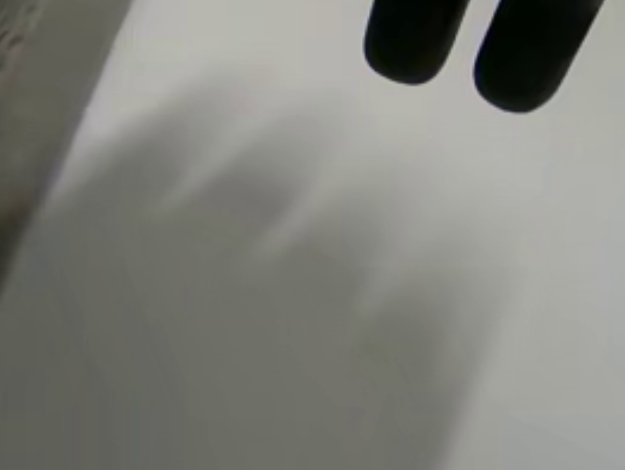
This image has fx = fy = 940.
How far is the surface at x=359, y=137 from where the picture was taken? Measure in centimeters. approx. 24.8 centimeters
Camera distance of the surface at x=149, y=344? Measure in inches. approx. 6.7 inches
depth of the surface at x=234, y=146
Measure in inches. approx. 8.8 inches
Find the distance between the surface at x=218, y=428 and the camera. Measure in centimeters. approx. 16.3 centimeters
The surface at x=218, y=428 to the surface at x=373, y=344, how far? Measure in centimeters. approx. 4.4 centimeters
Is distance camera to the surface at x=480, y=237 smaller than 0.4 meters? yep
